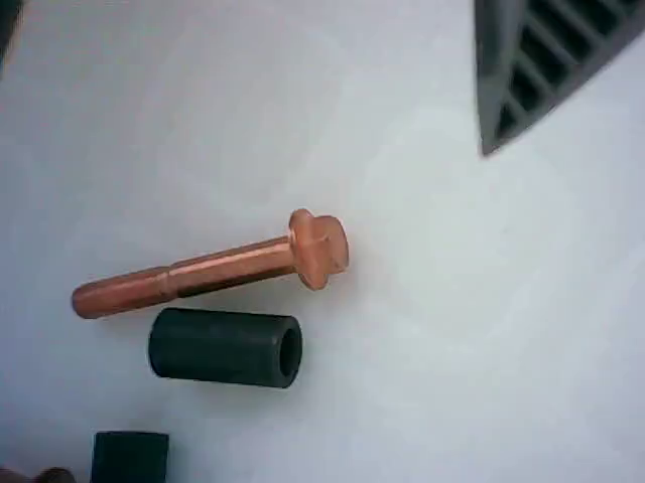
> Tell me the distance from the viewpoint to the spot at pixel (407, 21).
approx. 238 millimetres
